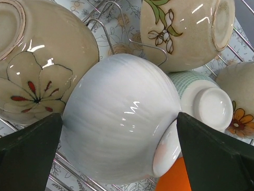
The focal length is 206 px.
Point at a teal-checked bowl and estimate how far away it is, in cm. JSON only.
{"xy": [203, 99], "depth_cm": 21.7}
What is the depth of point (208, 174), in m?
0.095
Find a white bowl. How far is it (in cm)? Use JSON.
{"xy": [120, 115], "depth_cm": 13.8}
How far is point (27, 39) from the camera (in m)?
0.133
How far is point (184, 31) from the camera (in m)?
0.191
